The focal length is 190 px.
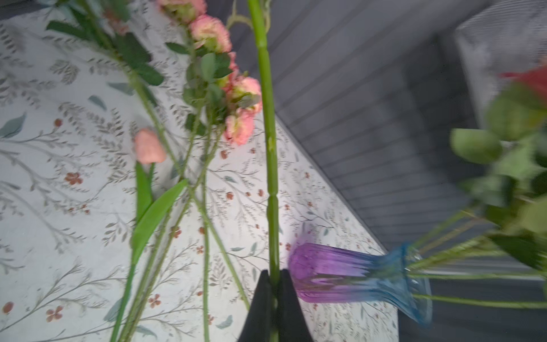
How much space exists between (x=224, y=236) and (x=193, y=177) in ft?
0.349

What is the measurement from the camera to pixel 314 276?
355 mm

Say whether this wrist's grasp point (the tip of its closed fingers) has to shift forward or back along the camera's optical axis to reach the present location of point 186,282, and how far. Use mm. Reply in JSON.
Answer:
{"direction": "forward", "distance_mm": 176}

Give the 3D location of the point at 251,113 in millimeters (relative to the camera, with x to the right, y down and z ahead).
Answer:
(-44, -108, 382)

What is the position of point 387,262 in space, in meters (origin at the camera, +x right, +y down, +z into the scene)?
(0.169, 0.126, 0.283)

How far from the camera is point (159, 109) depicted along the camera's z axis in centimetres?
30.6

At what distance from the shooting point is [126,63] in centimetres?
27.7

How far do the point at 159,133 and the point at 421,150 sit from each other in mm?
561

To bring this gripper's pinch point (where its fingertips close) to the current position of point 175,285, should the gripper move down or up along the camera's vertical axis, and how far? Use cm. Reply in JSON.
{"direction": "down", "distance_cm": 9.4}

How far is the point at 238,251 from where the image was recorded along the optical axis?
0.337 m

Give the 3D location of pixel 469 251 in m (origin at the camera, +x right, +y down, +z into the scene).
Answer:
(0.221, 0.085, 0.217)

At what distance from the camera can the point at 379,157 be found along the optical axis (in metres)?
0.522

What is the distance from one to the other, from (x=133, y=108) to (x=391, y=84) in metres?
0.466

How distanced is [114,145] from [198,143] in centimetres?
11.7

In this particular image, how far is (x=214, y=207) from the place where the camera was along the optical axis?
1.074 ft

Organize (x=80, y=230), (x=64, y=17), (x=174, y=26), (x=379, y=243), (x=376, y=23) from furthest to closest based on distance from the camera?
(x=379, y=243), (x=174, y=26), (x=376, y=23), (x=64, y=17), (x=80, y=230)

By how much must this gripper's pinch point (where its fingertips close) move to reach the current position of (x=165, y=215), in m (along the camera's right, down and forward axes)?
(-0.153, 0.008, 0.178)

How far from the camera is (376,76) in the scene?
1.284 feet

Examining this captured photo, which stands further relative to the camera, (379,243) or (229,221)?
(379,243)

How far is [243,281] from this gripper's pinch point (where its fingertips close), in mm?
270

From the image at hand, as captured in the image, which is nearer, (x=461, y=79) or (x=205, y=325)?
(x=205, y=325)

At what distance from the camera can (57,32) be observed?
243mm

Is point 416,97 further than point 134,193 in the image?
Yes

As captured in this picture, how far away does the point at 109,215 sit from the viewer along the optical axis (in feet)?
0.763

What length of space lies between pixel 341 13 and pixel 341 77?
0.354 ft

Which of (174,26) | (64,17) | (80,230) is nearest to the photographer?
(80,230)

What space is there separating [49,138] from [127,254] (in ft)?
0.489
